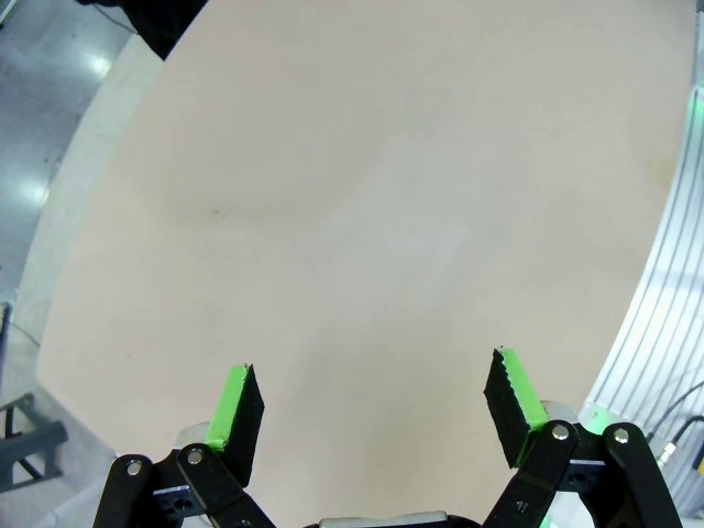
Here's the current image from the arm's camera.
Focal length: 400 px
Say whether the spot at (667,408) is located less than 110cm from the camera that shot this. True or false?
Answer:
True
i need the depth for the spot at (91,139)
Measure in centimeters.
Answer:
140.0cm
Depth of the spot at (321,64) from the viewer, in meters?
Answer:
0.389m
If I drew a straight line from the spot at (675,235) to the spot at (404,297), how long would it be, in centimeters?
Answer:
48.0cm
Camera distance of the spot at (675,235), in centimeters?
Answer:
48.0cm
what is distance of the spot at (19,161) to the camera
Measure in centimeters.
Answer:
144.9cm
